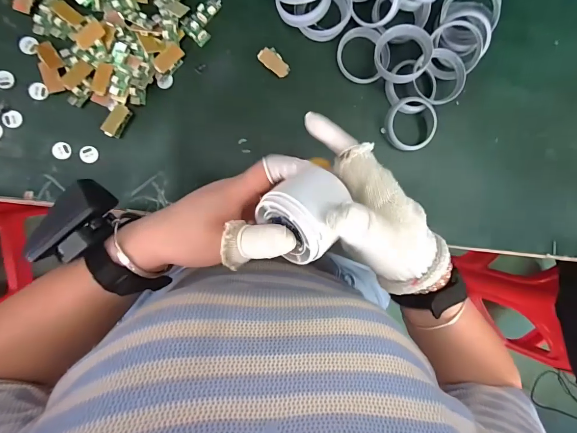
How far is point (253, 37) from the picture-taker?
35.9 centimetres

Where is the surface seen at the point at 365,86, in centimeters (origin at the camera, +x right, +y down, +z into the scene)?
(9.1, -15.0, 37.7)

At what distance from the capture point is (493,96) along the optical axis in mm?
396

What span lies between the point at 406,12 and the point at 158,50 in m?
0.283

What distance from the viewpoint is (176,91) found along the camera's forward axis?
35.8cm

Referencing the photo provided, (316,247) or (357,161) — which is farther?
(357,161)

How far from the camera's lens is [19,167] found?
0.348 meters

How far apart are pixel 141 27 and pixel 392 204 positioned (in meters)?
0.311

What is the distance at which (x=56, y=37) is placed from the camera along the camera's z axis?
35.3cm

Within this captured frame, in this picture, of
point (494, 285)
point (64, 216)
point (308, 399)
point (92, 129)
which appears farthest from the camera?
point (494, 285)

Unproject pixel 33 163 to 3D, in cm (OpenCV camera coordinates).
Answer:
(-25.2, -5.3, 34.7)

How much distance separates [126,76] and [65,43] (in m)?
0.070

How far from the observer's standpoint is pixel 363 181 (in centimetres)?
25.5

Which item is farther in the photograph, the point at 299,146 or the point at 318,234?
the point at 299,146

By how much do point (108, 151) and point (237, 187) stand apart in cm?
18.4

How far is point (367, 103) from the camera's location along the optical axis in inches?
14.96

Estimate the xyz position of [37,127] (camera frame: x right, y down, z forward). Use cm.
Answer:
(-25.3, -9.0, 35.3)

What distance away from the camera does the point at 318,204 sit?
224mm

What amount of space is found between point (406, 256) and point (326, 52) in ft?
0.815

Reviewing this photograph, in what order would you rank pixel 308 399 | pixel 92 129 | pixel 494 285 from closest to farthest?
pixel 308 399, pixel 92 129, pixel 494 285

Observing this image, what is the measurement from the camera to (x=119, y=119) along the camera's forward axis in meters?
0.349

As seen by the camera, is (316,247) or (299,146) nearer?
(316,247)

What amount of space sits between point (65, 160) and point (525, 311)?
1.096m
